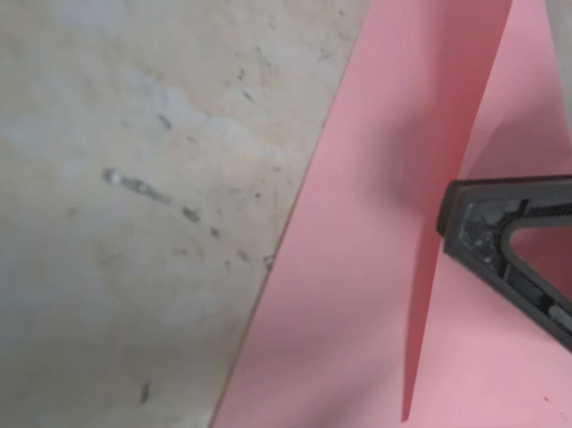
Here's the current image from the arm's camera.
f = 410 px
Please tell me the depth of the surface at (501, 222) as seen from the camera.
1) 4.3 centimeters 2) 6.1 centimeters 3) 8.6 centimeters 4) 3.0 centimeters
3
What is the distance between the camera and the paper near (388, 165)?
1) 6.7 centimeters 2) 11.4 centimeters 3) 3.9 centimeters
2
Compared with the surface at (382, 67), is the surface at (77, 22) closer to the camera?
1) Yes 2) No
1
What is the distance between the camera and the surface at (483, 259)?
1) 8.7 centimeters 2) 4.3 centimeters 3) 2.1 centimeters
1
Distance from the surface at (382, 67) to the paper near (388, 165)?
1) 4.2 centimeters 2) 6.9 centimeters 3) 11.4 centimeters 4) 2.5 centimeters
4
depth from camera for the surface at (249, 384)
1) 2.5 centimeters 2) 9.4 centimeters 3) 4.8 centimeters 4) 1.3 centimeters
2
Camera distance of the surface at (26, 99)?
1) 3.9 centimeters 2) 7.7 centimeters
2
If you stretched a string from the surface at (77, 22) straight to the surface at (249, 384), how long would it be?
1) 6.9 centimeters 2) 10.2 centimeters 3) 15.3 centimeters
1
